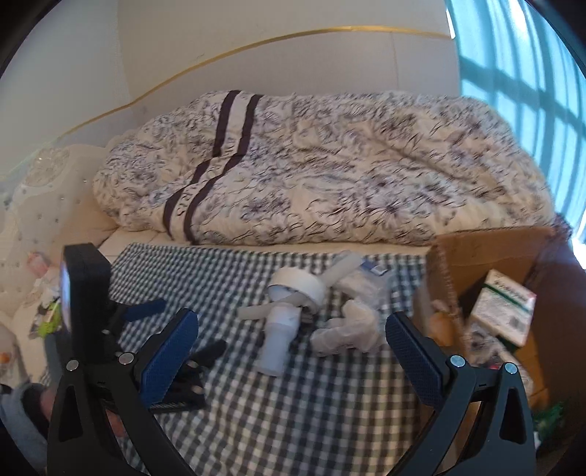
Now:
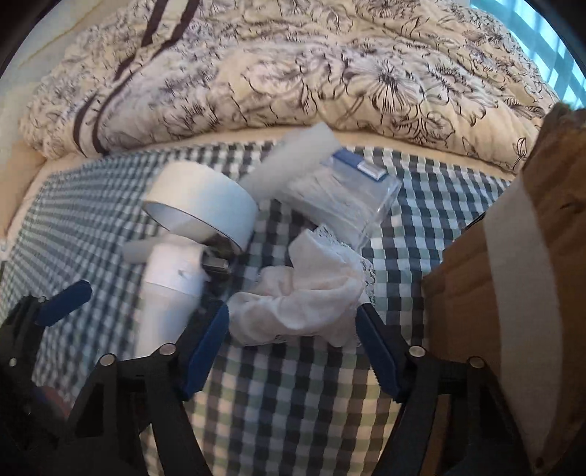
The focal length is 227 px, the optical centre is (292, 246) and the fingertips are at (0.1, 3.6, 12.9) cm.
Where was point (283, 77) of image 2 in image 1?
[332, 213]
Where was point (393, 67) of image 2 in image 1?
[395, 197]
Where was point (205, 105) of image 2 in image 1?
[285, 227]
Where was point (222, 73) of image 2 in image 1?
[293, 204]
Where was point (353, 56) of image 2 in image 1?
[371, 194]
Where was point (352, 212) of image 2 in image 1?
[371, 291]
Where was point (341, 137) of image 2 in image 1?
[365, 247]
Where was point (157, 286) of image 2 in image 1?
[278, 326]
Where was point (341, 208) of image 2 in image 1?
[365, 290]
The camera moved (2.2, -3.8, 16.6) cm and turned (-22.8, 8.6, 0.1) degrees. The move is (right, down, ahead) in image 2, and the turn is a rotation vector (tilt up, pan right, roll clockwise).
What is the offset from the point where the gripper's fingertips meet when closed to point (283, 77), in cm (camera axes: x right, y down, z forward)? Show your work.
Same point in image 1: (332, 213)
Lens distortion: too large to triangulate
Estimated depth: about 18.6 cm
Right of the camera: about -0.9 cm
Down from the camera: about -17.4 cm
Offset = (right, down, depth) - fingertips = (-0.9, -17.4, 18.6) - (0.1, 3.6, 12.9) = (-1.0, -21.0, 5.7) cm
If I closed now, would that point be between the fingertips? no
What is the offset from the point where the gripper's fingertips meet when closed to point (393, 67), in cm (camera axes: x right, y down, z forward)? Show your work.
Same point in image 1: (395, 197)
Lens distortion: too large to triangulate
Estimated depth: about 17.3 cm
Right of the camera: about 11.2 cm
Down from the camera: about -19.9 cm
Offset = (right, down, depth) - fingertips = (11.2, -19.9, 17.3) - (0.1, 3.6, 12.9) = (11.1, -23.5, 4.4) cm
If I closed now, would that point be between the fingertips? no
